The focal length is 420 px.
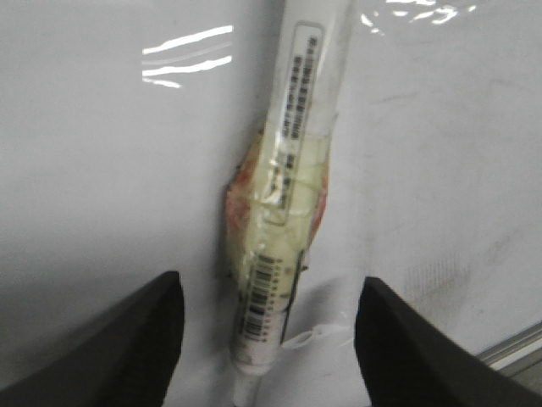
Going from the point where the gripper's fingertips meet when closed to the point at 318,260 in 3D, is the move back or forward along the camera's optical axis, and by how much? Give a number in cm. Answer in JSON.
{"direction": "forward", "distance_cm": 2.1}

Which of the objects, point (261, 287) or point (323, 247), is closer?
point (261, 287)

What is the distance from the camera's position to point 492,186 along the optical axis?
153 millimetres

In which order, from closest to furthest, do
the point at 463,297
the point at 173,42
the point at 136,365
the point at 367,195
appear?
the point at 136,365, the point at 173,42, the point at 367,195, the point at 463,297

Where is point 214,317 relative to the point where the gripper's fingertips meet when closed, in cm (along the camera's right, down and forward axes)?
(-1.7, 0.8, 1.4)

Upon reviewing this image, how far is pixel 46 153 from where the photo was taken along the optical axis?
98 millimetres

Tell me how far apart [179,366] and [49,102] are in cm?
8.7

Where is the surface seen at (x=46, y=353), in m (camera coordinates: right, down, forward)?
(-0.061, 0.045, 0.114)

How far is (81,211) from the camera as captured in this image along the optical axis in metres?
0.10

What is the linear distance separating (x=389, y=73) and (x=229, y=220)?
0.06 meters

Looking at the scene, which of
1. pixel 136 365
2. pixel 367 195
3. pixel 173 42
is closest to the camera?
pixel 136 365

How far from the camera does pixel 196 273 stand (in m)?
0.12

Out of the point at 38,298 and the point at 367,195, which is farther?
the point at 367,195

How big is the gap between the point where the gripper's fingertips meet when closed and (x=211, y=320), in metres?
0.03

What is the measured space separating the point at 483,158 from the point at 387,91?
49 millimetres

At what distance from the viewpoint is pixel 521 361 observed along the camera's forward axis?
19.0 cm

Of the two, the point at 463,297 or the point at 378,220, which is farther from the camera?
the point at 463,297

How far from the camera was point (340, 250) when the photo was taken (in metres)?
0.14

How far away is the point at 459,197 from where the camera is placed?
0.15m

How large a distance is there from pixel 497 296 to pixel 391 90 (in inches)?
4.23

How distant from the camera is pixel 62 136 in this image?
9.8 centimetres

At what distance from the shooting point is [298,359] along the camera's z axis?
0.491ft

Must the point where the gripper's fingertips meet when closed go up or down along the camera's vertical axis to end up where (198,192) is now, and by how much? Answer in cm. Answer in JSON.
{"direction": "up", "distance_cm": 3.1}

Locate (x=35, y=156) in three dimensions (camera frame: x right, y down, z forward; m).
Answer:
(-0.055, -0.007, 0.098)

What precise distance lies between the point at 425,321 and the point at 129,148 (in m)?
0.08

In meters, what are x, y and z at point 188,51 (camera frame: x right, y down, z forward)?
(-0.020, -0.033, 0.101)
